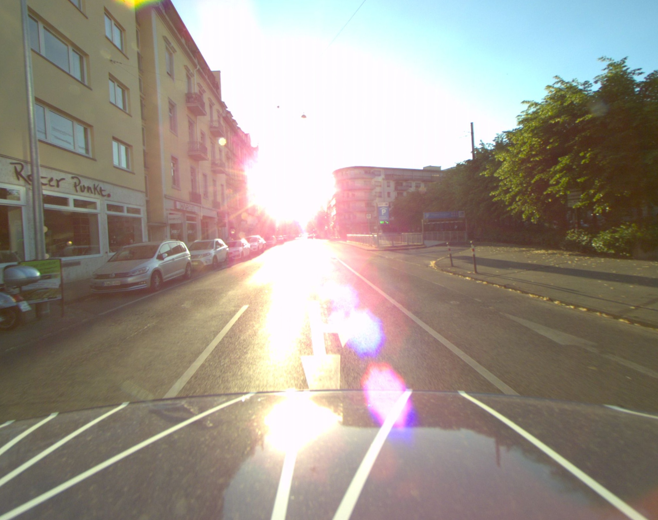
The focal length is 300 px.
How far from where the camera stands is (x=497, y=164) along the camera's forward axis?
19774 mm

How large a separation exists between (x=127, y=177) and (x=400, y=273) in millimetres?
14502

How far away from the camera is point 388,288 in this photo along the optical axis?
885 centimetres

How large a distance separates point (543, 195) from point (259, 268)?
48.1 feet

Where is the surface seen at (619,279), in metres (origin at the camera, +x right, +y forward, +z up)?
(7.69, 8.79, -0.48)

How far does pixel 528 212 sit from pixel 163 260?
17234 millimetres

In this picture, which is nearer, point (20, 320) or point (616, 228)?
point (20, 320)

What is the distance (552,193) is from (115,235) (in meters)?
23.6

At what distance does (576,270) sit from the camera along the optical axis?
10.4 m

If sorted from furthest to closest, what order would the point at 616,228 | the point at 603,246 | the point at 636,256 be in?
the point at 616,228, the point at 603,246, the point at 636,256

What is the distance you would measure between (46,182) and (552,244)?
22.6 meters

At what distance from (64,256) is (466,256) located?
18.4 metres

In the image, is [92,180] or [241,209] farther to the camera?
[241,209]

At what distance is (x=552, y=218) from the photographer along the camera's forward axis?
16.1 meters

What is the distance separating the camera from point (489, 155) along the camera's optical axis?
26.4m

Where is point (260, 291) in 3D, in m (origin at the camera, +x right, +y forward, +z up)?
(-2.12, 9.05, -0.92)

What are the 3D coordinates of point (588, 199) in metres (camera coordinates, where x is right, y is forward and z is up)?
(10.28, 12.82, 2.46)

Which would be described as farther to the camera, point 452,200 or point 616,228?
point 452,200

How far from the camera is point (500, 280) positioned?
953cm

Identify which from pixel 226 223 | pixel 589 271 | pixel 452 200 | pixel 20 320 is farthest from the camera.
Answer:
pixel 452 200

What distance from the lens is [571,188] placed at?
14181 mm

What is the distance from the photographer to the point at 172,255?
34.8 ft

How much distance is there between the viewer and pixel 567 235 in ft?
50.8
